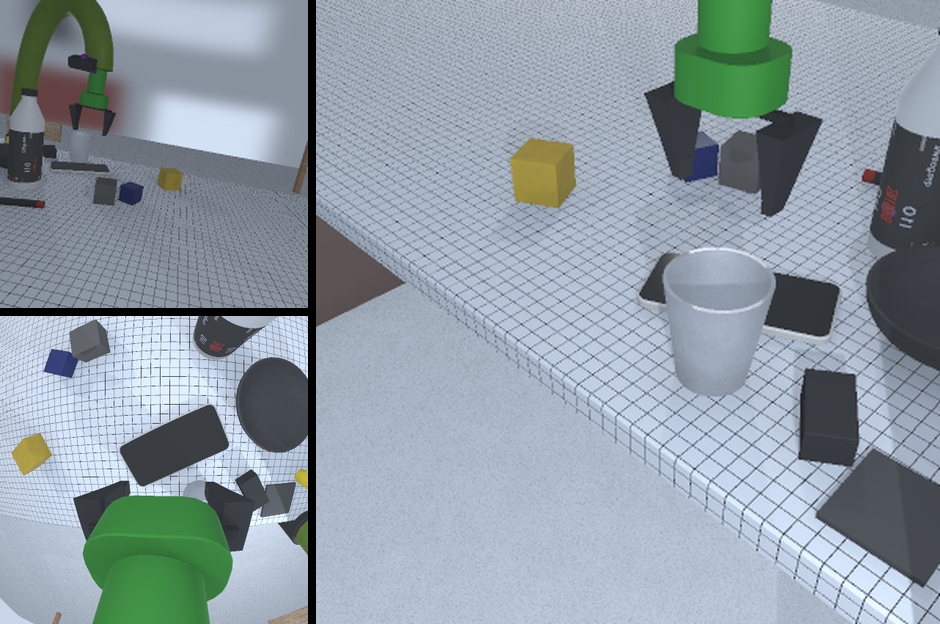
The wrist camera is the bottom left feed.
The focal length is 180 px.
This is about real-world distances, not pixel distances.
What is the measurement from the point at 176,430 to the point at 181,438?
0.014 meters

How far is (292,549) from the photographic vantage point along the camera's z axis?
3.644 ft

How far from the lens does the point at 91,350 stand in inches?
7.63

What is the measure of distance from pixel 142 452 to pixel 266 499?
0.709 ft

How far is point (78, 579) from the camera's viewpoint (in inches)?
56.54

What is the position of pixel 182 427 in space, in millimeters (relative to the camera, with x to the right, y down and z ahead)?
(39, -59, 244)

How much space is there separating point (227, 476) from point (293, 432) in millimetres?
131

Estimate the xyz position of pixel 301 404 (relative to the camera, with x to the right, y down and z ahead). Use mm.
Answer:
(224, -105, 196)

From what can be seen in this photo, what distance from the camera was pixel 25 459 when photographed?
244 millimetres

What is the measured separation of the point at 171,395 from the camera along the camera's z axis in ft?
0.779

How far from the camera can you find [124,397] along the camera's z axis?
24.5 cm

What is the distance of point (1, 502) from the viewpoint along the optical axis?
351mm

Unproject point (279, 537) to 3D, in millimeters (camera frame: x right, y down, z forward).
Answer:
(956, 534, 1068)

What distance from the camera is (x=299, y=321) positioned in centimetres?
15.6

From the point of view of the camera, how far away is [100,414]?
0.842ft
